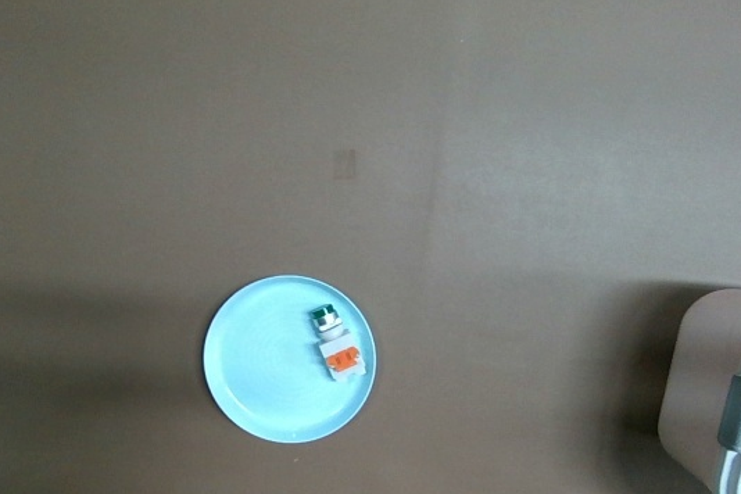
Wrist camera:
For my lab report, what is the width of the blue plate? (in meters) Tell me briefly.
The blue plate: about 0.186 m.
